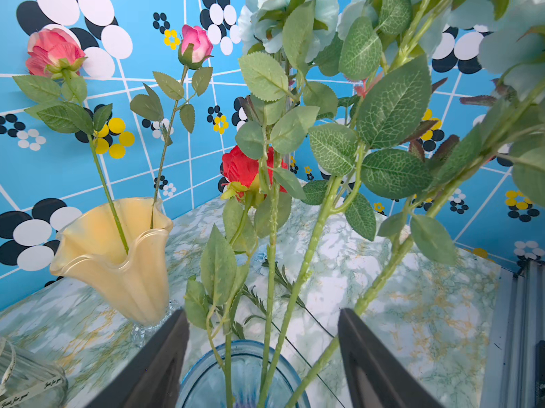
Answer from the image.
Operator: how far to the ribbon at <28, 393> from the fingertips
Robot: The fingertips are 39.2 cm from the ribbon at <28, 393>.
